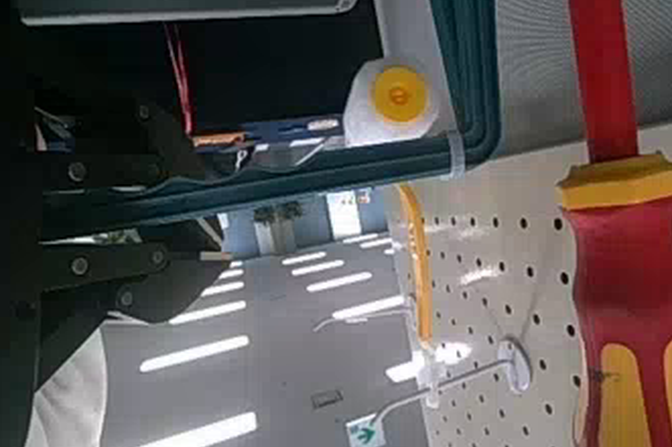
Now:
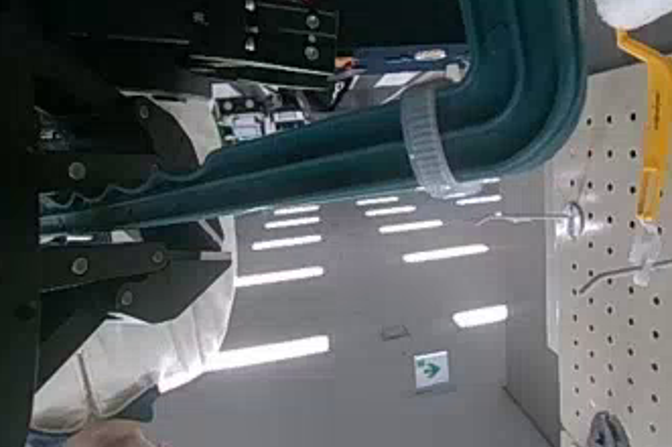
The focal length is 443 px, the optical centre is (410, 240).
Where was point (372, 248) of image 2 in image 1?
[299, 310]
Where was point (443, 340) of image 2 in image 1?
[377, 399]
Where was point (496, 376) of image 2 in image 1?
hidden
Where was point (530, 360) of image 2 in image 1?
hidden
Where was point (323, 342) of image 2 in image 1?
[250, 420]
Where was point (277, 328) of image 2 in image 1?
[198, 411]
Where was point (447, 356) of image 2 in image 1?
[381, 417]
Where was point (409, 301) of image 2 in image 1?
[340, 363]
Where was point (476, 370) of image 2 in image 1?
[413, 428]
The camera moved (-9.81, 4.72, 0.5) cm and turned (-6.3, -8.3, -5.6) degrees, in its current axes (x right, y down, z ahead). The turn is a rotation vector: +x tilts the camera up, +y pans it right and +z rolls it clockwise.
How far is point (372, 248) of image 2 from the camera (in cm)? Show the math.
In image 1: (299, 310)
Lens distortion: small
With the camera's turn undone = (299, 310) rotated by (6.3, 8.3, 5.6) degrees = (362, 252)
Parallax in x = 362 − 372 = -10 px
Pixels from centre = 362 − 410 = -48 px
Depth = (focal length × move right − pixels from centre × move ahead) ÷ parallax = (443 × (-9.81) − (-48) × 0.5) ÷ (-10) = (-4345.83 − (-24)) ÷ (-10) = -4321.83 ÷ (-10) = 432.2 cm
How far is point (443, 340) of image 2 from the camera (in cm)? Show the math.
In image 1: (377, 399)
Lens distortion: small
With the camera's turn undone = (377, 399) rotated by (6.3, 8.3, 5.6) degrees = (429, 345)
Parallax in x = 429 − 443 = -14 px
Pixels from centre = 429 − 410 = 19 px
Depth = (focal length × move right − pixels from centre × move ahead) ÷ parallax = (443 × (-9.81) − 19 × 0.5) ÷ (-14) = (-4345.83 − 9.5) ÷ (-14) = -4355.33 ÷ (-14) = 311.1 cm
